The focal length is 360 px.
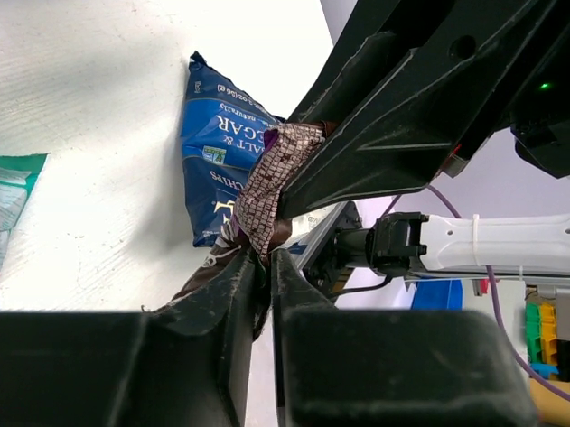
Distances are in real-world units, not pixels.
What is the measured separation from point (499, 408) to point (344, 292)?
0.593 meters

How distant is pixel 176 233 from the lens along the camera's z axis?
0.333 m

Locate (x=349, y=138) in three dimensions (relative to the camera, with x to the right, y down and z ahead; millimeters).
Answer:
(22, -25, 121)

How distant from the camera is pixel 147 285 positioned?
11.97 inches

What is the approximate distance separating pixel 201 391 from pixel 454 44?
122 millimetres

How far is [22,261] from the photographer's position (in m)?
0.229

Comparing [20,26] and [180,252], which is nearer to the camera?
[20,26]

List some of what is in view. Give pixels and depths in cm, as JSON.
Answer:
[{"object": "blue chip bag", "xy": [217, 149], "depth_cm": 33.1}, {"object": "checked wrapper", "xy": [279, 171], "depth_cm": 12.7}]

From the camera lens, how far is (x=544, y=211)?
68.4 centimetres

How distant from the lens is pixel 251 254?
134 millimetres

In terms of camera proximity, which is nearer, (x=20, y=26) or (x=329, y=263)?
(x=20, y=26)

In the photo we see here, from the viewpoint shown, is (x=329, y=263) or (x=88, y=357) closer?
(x=88, y=357)

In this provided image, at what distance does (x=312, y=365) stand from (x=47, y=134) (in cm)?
28.4

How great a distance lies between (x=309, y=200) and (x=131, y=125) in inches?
9.21

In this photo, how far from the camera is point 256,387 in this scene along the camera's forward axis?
0.406m

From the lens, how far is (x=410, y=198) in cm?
81.2

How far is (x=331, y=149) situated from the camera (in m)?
0.122

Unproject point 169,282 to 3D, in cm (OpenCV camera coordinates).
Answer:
(-10.6, 6.3, 32.3)
